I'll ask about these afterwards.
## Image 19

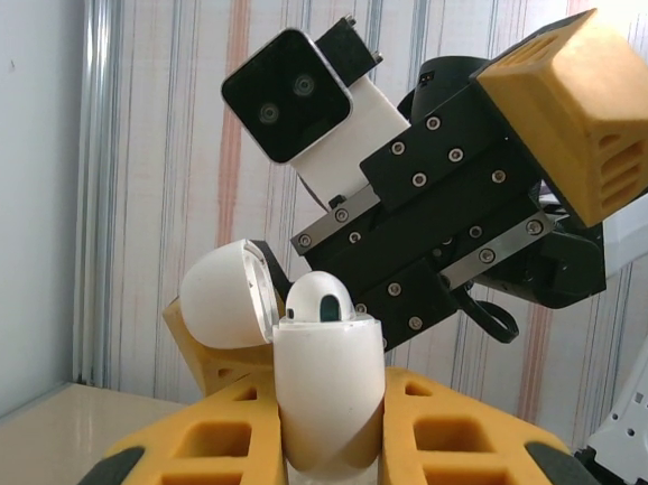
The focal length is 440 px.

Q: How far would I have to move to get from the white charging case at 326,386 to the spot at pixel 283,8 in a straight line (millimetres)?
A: 766 mm
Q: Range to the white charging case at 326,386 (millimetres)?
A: 72 mm
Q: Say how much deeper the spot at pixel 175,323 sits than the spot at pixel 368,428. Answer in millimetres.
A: 47 mm
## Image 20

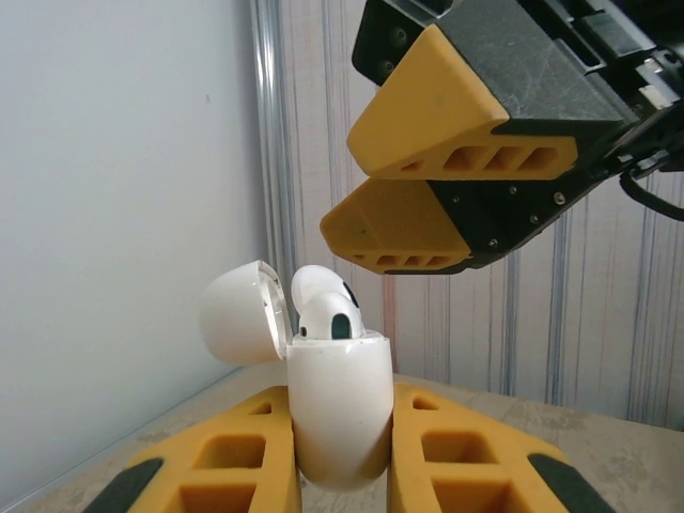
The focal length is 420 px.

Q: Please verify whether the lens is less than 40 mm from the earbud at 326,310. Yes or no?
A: No
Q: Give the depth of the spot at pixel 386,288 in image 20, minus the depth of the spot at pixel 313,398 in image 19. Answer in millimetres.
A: 754 mm
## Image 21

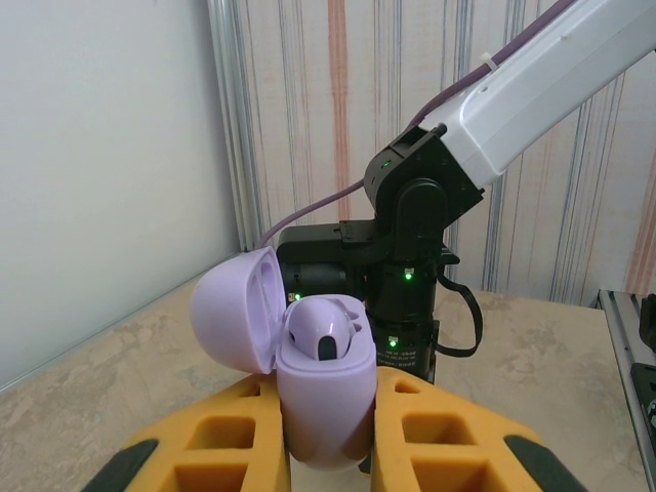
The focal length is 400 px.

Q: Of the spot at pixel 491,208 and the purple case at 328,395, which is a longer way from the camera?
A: The spot at pixel 491,208
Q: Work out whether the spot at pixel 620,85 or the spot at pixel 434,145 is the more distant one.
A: The spot at pixel 620,85
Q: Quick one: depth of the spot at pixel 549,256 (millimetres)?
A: 695 mm
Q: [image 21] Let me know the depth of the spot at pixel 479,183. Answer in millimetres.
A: 269 mm
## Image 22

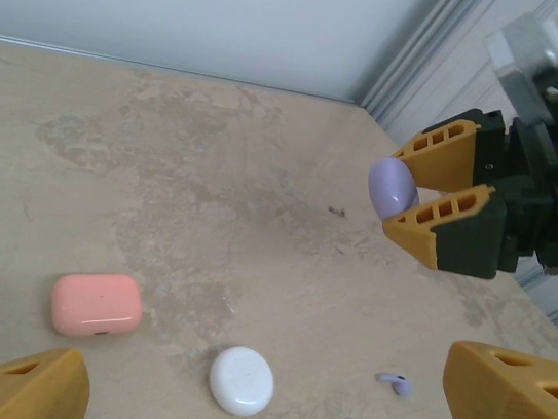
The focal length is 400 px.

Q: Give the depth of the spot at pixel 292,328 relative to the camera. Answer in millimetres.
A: 369 mm
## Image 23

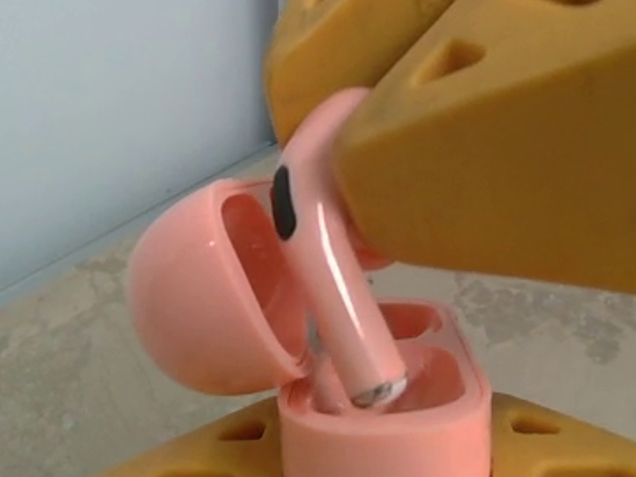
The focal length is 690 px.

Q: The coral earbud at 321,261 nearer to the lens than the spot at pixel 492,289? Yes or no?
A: Yes
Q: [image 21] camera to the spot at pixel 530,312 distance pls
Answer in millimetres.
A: 626 mm
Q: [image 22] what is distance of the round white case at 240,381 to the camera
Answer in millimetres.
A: 285 mm
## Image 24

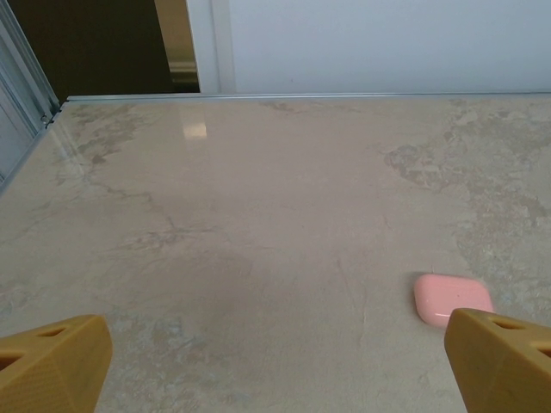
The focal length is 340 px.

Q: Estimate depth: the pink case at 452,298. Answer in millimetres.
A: 271 mm
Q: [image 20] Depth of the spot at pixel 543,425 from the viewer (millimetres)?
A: 591 mm
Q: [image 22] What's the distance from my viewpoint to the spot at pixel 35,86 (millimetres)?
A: 410 mm
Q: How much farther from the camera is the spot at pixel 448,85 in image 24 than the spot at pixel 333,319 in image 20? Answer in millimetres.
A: 535 mm
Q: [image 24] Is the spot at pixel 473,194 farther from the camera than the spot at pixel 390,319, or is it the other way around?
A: The spot at pixel 473,194
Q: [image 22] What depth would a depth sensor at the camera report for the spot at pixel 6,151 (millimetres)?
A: 337 mm
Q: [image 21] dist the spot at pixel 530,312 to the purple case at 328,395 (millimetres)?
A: 645 mm
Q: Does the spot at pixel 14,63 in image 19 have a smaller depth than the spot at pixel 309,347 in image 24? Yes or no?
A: No
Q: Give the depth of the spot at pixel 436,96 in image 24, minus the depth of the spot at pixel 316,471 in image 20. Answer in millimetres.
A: 453 mm
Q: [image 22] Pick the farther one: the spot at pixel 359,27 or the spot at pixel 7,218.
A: The spot at pixel 359,27
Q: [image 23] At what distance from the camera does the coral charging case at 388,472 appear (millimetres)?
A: 60 mm
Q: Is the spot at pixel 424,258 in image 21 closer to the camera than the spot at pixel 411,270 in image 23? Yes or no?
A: Yes
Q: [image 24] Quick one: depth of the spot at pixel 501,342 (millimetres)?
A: 71 mm
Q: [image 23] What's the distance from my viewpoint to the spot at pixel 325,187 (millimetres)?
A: 67 mm
